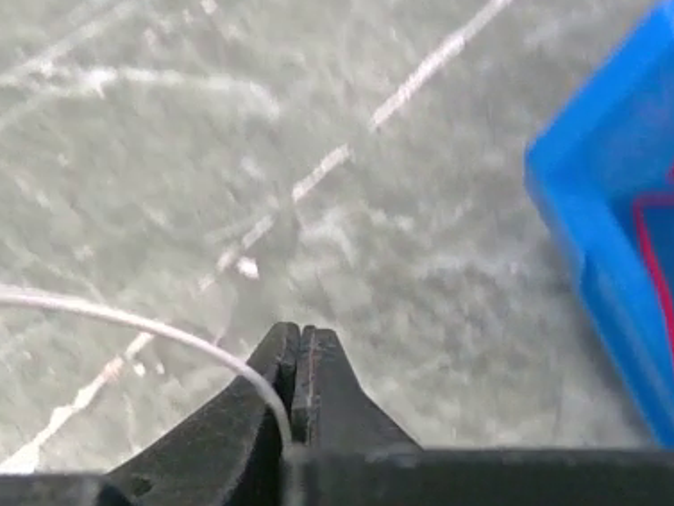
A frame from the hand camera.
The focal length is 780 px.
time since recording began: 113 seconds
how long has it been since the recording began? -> 113 seconds
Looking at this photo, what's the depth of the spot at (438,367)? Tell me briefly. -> Its depth is about 29.1 centimetres.
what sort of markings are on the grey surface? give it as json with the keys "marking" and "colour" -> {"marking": "streaks and lines", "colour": "whitish"}
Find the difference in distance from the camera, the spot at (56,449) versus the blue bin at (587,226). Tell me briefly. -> Depth difference is 7.4 centimetres.
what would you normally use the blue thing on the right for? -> it's normally used for holding or storing small items.
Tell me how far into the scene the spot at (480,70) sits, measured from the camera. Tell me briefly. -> 32.1 centimetres.
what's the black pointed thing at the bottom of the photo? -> the gripper's jaws
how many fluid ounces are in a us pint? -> 16 fluid ounces
